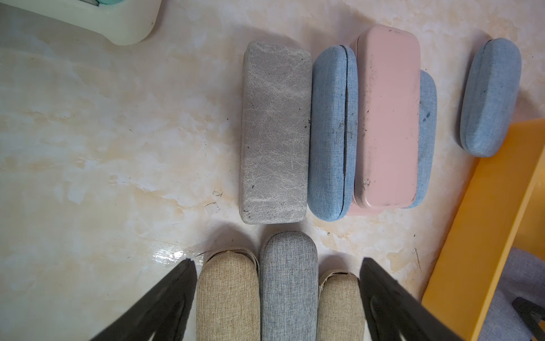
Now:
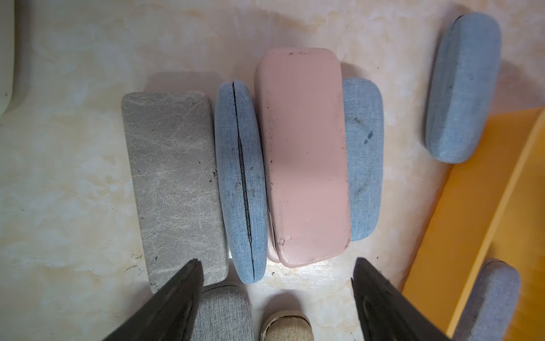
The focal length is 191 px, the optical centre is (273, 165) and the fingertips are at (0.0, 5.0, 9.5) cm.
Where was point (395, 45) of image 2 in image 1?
[439, 54]
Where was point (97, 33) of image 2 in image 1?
out of view
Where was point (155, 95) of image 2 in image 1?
[275, 46]
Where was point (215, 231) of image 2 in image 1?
[302, 172]
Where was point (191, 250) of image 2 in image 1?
[281, 185]
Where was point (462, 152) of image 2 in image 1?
[492, 146]
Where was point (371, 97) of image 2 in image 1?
[429, 85]
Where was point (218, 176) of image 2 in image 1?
[314, 122]
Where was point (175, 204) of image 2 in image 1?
[275, 140]
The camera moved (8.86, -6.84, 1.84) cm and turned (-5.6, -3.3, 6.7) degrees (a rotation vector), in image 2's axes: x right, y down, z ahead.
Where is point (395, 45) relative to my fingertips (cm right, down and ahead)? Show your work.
Same point in image 1: (439, 54)
Lens distortion: small
Without the rotation = (439, 54) rotated by (5.6, 3.3, -6.7) degrees = (455, -2)
Shift in x = 455 - 395 = 60 px
Pixels from centre = 455 - 273 = 182 px
Depth = (focal length * move right - pixels from centre * move ahead) / shift = (191 * 8.86 - 182 * 1.84) / 60 = (1692.26 - 334.88) / 60 = 1357.38 / 60 = 22.6 cm
Right of the camera ~ 14.4 cm
Down from the camera ~ -13.3 cm
Offset = (right, down, depth) - fingertips = (14.4, -13.3, 22.6) - (0.0, 5.0, 9.5) = (14.4, -18.3, 13.1) cm
Would the fingertips close on that exact spot? no
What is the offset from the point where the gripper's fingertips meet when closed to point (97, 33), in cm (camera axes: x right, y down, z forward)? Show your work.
Same point in image 1: out of view, so can't triangulate
Depth by eye ~ 16.0 cm
Right of the camera ~ -14.9 cm
Down from the camera ~ -10.4 cm
Offset = (right, down, depth) - fingertips = (-14.9, -10.4, 16.0) - (0.0, 5.0, 9.5) = (-14.9, -15.4, 6.5) cm
Would the fingertips close on that exact spot? no
